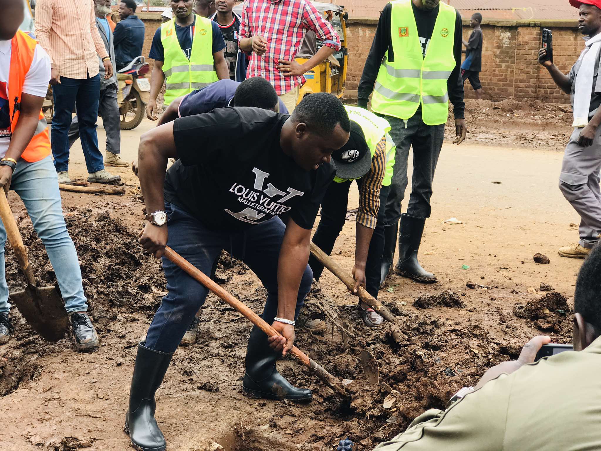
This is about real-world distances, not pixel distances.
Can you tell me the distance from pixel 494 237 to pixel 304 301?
3.07m

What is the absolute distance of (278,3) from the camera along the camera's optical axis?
5.82 m

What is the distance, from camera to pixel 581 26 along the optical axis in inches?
205

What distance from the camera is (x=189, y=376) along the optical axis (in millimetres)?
3471

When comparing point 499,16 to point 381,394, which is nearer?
point 381,394

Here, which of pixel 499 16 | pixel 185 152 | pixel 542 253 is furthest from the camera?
pixel 499 16

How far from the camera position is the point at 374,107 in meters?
4.88

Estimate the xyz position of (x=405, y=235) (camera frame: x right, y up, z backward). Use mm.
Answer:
(877, -87, -5000)

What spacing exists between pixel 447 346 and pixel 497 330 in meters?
0.64

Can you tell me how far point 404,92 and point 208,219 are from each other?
2.46 metres

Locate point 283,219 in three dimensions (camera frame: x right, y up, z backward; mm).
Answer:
(-106, 37, -3721)

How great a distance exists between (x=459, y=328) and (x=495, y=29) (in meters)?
13.0

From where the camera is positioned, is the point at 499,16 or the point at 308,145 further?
the point at 499,16

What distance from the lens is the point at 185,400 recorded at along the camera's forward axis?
3.23 metres

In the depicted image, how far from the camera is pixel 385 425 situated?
301 cm

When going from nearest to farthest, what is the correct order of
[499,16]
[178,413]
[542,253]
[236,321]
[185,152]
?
[185,152], [178,413], [236,321], [542,253], [499,16]

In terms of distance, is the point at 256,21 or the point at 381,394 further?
the point at 256,21

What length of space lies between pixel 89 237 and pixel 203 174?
2576mm

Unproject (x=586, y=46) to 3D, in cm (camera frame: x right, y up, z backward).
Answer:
(244, 153, -513)

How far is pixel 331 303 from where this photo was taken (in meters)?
4.29

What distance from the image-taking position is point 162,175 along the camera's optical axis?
105 inches

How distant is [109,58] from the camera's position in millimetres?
6953

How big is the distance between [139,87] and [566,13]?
11.8m
